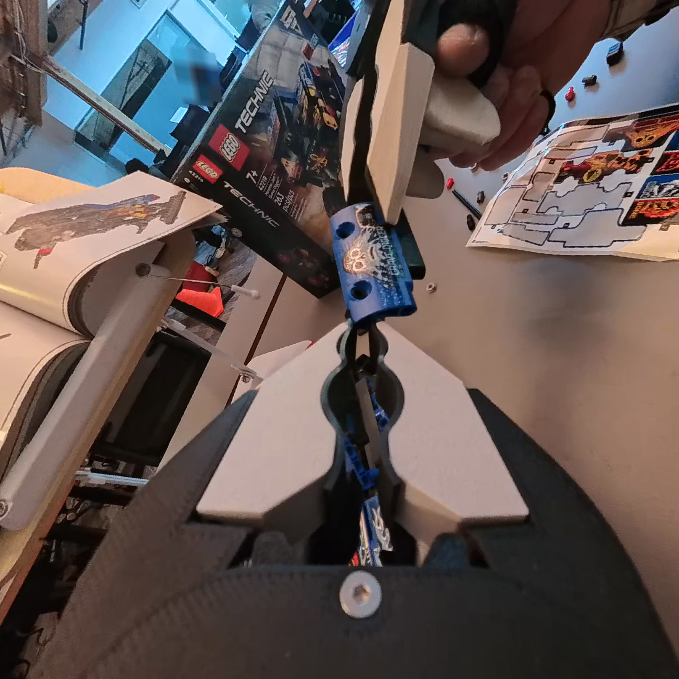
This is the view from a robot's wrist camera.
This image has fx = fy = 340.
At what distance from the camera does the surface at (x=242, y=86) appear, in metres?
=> approximately 0.336 metres
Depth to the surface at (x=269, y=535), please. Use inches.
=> approximately 2.3 inches
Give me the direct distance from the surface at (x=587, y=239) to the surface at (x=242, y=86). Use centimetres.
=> approximately 32.4 centimetres
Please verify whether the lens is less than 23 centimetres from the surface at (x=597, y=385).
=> yes
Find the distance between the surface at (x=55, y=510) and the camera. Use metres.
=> approximately 0.263 metres
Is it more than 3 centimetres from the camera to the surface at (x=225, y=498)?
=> yes
